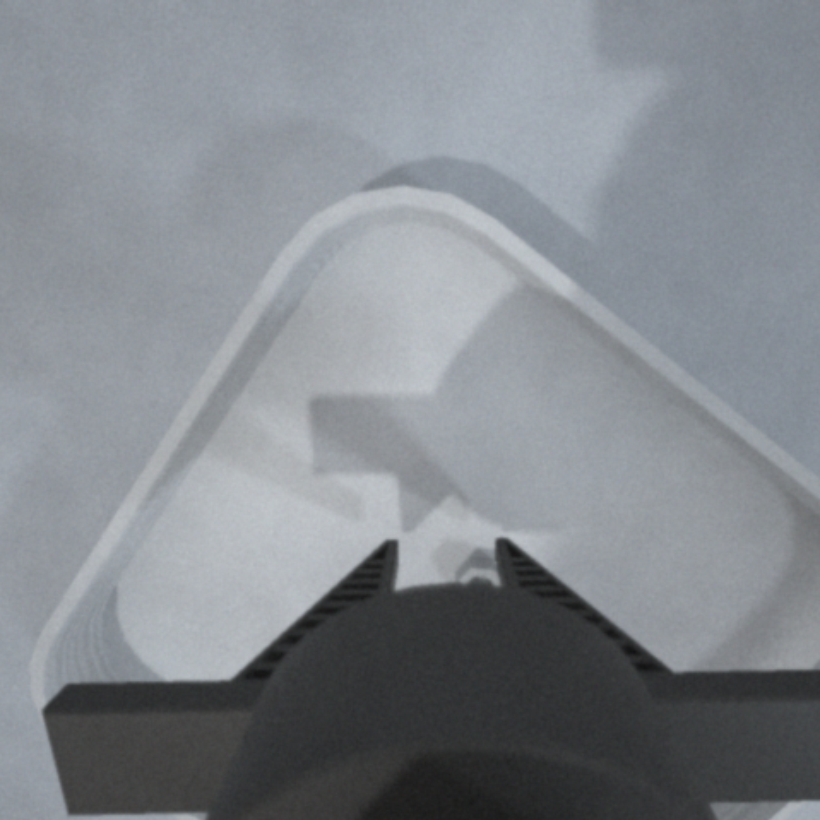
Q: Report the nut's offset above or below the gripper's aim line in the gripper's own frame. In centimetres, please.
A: 0.8 cm down
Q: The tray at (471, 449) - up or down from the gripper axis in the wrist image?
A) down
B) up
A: B) up
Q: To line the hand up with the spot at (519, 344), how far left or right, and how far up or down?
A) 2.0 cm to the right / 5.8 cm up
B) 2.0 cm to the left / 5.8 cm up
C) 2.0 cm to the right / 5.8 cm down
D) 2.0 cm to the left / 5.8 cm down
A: A) 2.0 cm to the right / 5.8 cm up
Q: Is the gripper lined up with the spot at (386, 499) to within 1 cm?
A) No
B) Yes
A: A) No
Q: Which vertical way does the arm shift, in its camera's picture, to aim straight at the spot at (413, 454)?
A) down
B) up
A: B) up
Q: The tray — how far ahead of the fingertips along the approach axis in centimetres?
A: 1.0 cm
